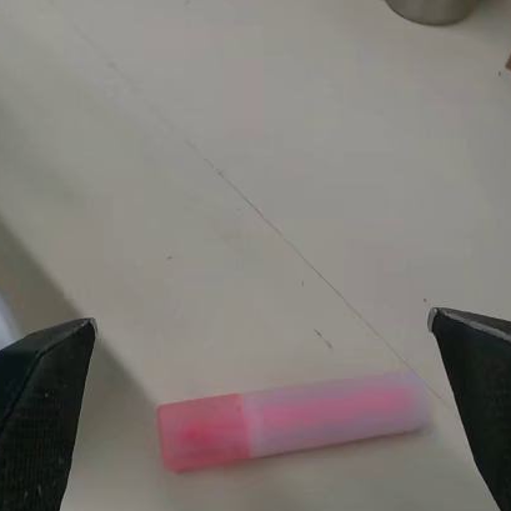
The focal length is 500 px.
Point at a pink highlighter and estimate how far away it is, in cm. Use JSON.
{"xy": [211, 431], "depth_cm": 19.7}
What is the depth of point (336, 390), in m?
0.216
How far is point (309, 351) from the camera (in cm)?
23.7
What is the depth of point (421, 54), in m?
0.362
